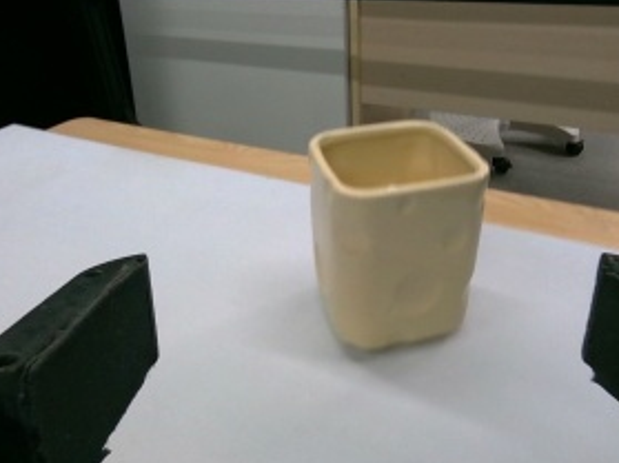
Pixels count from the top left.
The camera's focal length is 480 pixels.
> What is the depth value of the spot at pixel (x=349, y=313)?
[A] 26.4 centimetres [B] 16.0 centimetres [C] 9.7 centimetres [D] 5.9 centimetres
A
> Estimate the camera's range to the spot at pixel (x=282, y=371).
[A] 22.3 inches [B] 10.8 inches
B
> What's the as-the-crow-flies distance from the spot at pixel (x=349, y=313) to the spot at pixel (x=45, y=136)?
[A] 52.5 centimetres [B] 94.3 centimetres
A
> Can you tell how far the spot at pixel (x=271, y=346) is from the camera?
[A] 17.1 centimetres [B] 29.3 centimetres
B
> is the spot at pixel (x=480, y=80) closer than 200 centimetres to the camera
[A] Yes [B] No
A
